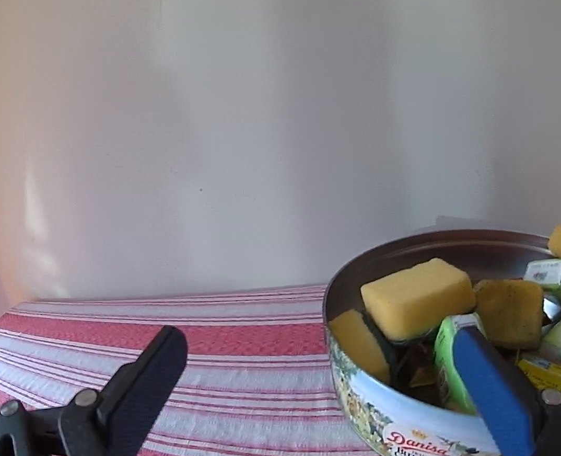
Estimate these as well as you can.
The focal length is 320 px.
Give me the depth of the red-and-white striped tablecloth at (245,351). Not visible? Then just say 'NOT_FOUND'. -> approximately 34.9 centimeters
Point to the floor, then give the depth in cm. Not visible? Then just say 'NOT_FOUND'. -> NOT_FOUND
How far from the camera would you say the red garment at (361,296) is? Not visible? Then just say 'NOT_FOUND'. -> NOT_FOUND
